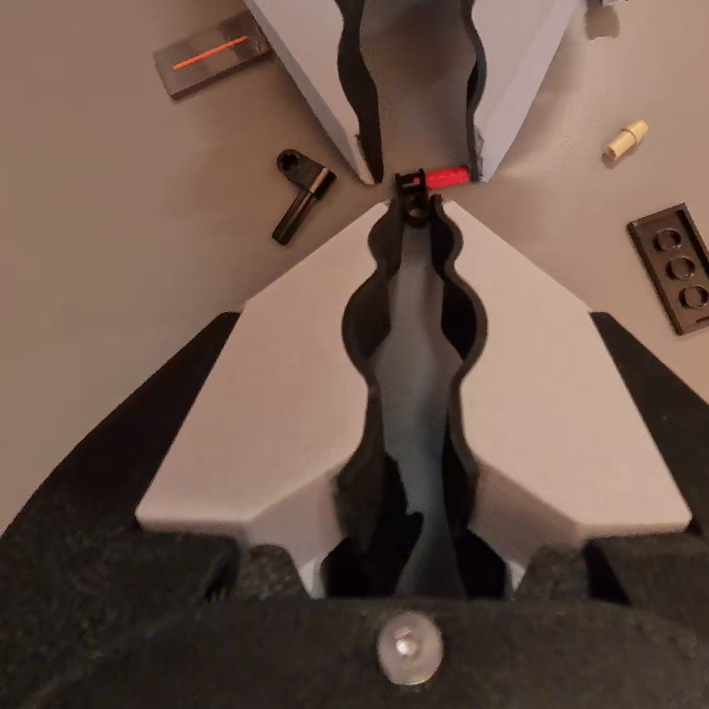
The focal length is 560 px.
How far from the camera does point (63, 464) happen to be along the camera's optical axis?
0.08 metres

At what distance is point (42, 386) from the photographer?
0.538ft

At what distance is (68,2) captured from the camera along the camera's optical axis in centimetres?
17.0

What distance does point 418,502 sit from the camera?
14.7 cm

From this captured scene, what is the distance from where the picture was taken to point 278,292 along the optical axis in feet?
0.33

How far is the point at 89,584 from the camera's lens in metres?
0.07

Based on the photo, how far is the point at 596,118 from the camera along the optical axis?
0.470 feet

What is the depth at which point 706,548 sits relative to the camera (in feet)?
0.20

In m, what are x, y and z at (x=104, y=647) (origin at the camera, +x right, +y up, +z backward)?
(-0.021, -0.024, -0.058)
